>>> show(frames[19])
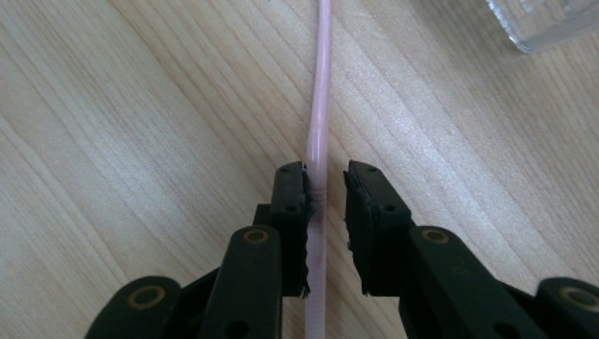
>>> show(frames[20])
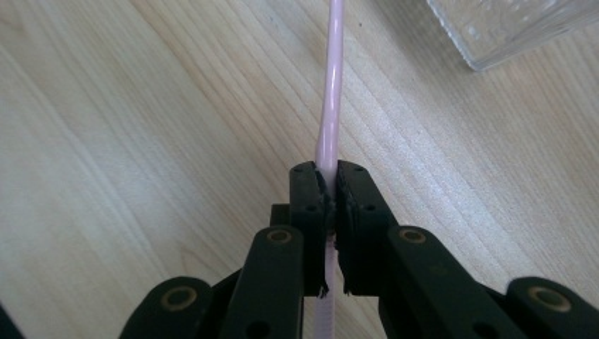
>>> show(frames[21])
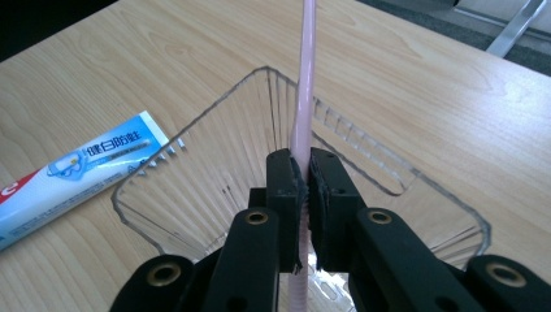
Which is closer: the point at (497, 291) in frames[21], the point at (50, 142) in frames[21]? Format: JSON {"value": "point at (497, 291) in frames[21]"}
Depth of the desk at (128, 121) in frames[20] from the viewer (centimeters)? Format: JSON {"value_cm": 15.6}
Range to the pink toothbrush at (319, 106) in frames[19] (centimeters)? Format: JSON {"value_cm": 11.8}
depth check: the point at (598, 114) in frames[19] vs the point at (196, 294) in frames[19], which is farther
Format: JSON {"value": "point at (598, 114) in frames[19]"}
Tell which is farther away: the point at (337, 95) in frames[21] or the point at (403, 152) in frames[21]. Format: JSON {"value": "point at (337, 95) in frames[21]"}
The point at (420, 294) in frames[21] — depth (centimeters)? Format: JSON {"value_cm": 4.8}
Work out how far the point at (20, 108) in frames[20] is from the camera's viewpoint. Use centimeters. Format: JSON {"value_cm": 16.1}
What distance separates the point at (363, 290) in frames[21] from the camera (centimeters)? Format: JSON {"value_cm": 6.8}
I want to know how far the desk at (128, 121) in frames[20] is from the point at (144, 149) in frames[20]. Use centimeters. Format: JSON {"value_cm": 1.7}
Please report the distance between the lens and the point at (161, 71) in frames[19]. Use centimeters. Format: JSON {"value_cm": 12.3}
